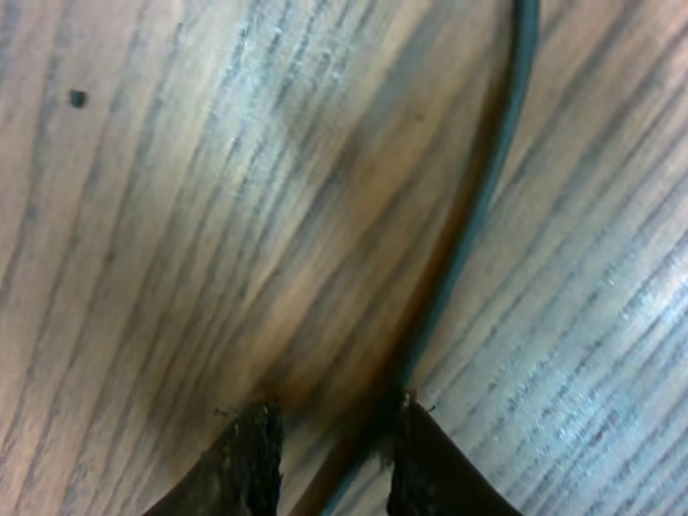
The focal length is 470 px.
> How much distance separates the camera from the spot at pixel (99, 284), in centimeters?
9.5
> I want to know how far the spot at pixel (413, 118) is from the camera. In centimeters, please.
8.2
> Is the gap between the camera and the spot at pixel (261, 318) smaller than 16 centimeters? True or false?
true
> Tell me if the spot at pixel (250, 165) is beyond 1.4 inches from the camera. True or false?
true
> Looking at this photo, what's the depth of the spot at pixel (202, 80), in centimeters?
8.3
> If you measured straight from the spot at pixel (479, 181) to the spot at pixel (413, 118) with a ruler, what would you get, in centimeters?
1.6
